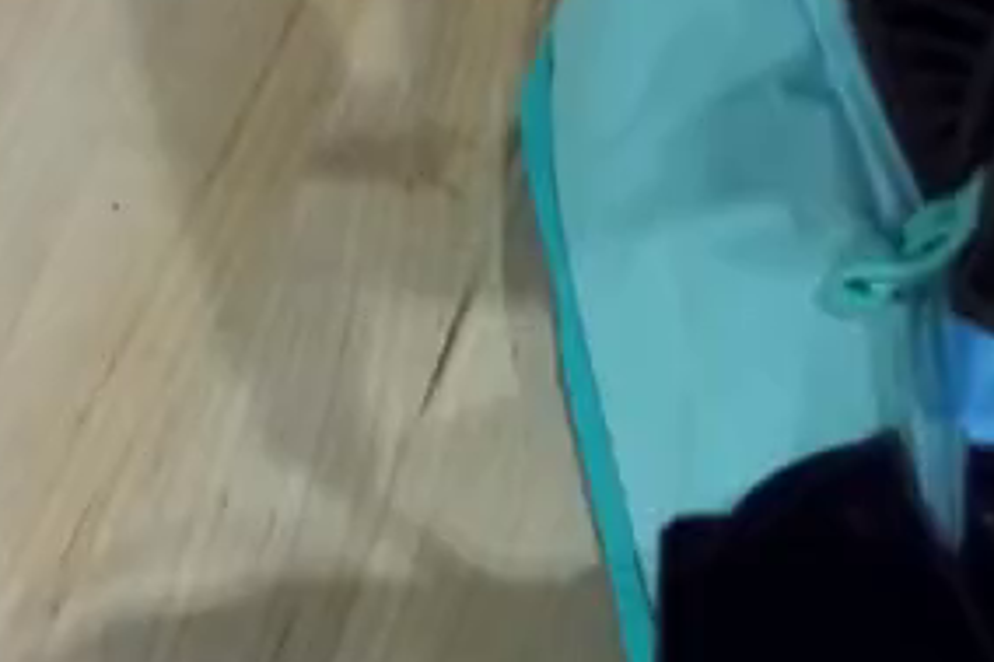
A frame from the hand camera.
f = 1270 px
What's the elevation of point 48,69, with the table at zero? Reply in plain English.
It's 0.000m up.
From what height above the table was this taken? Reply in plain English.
The camera is at 0.276m.
